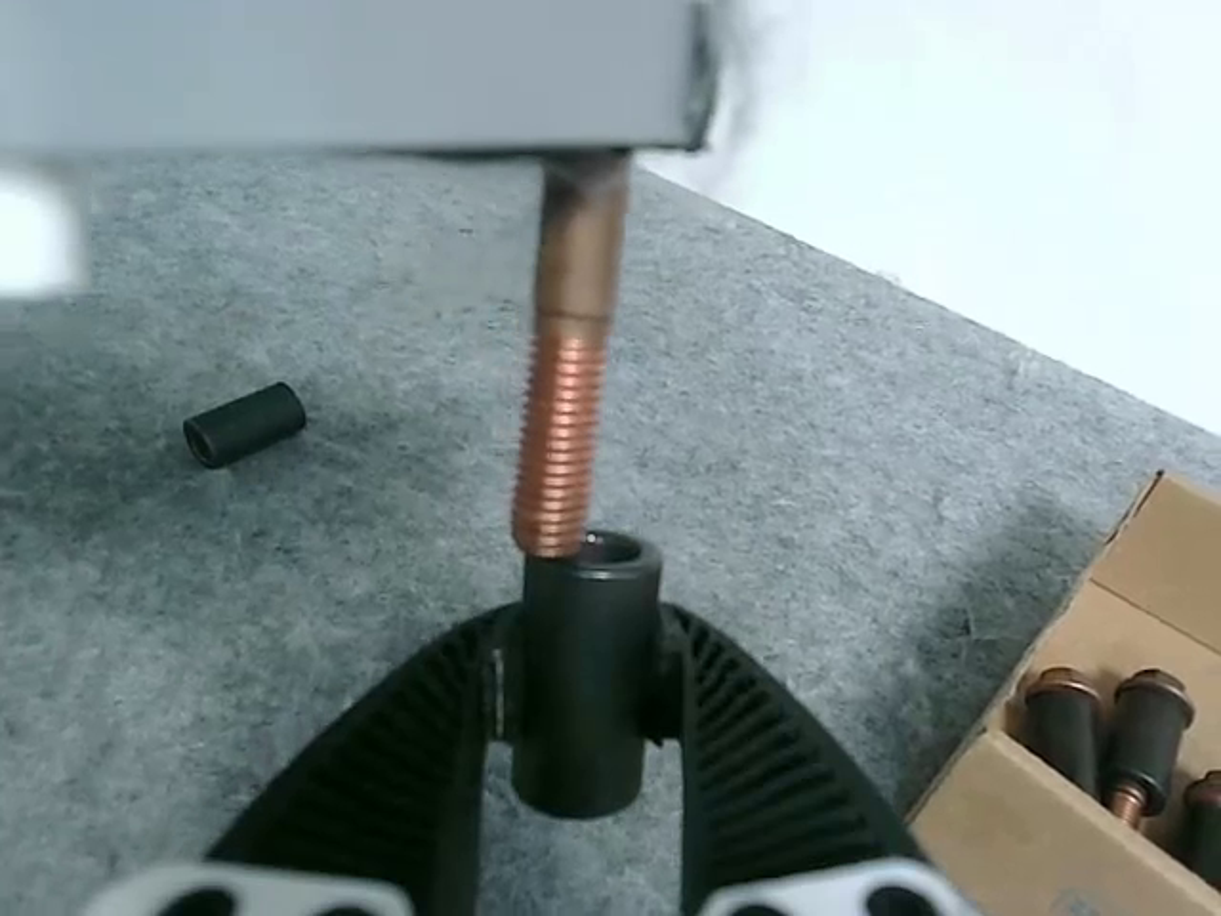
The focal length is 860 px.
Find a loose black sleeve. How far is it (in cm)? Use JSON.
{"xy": [245, 426], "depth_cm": 27.8}
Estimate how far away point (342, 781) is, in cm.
8.6
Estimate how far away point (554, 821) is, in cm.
20.7
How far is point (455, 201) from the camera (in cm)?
45.3
